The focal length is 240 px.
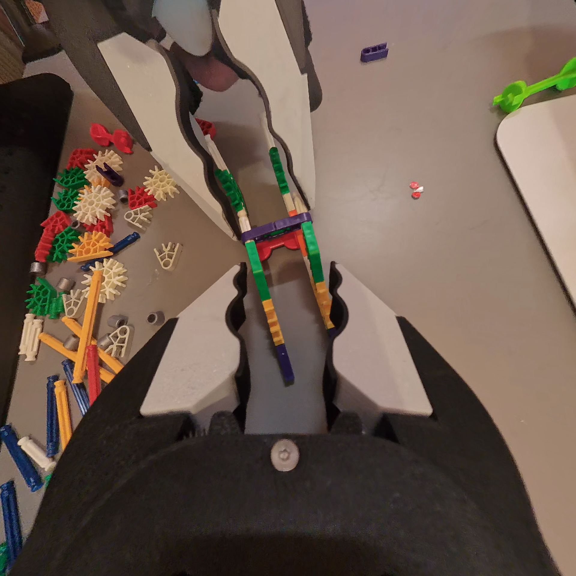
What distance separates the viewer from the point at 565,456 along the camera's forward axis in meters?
0.132

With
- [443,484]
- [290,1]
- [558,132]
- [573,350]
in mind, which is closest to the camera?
[443,484]

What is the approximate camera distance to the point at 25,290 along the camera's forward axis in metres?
0.208

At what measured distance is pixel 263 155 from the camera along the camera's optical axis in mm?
217

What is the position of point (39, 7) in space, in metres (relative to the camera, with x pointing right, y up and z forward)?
(-0.356, 0.402, 0.346)

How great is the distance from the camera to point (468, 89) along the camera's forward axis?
202 millimetres

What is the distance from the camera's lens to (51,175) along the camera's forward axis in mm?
244

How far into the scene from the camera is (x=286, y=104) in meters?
0.116

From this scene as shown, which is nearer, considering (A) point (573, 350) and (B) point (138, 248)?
(A) point (573, 350)

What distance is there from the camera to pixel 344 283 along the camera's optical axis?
0.112 metres

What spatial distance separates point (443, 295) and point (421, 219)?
59 millimetres

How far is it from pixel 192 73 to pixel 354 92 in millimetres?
148

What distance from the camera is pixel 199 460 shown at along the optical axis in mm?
48

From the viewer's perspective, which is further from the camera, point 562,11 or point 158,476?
point 562,11

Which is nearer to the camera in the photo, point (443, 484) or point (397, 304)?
point (443, 484)

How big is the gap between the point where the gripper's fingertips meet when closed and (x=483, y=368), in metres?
0.136

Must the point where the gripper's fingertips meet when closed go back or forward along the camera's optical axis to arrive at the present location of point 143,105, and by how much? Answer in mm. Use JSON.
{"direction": "back", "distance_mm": 39}

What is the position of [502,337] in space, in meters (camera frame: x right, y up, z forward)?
(0.135, -0.031, 0.152)

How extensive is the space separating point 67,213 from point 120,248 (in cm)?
8.0

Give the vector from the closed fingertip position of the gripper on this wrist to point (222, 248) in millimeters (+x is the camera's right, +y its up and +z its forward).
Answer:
(-55, 17, 46)

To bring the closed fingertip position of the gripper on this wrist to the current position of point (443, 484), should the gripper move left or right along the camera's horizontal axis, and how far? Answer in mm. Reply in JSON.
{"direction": "right", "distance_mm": 29}

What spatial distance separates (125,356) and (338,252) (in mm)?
182

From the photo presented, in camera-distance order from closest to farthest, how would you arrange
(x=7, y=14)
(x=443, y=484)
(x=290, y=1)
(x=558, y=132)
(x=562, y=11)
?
1. (x=443, y=484)
2. (x=290, y=1)
3. (x=558, y=132)
4. (x=562, y=11)
5. (x=7, y=14)

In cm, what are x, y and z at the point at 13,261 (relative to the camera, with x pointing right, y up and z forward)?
(-23.6, 2.3, 20.8)

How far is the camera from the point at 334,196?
19.6 cm

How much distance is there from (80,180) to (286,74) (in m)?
0.242

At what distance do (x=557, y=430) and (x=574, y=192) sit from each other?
15.4cm
